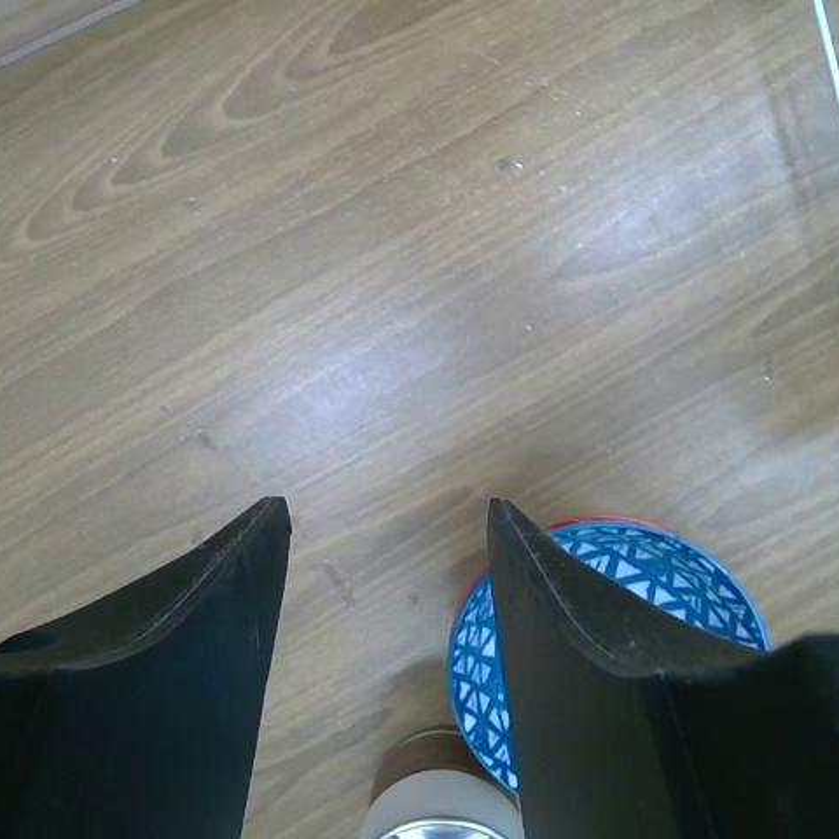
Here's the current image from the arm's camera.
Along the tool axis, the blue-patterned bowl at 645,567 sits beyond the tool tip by 39 millimetres.
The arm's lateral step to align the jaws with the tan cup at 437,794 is 15 millimetres right.
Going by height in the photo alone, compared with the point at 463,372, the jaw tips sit lower.
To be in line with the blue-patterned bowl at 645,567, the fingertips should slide 90 millimetres right.
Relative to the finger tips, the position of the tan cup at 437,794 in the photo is lower.
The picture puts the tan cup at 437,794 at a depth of 263 millimetres.
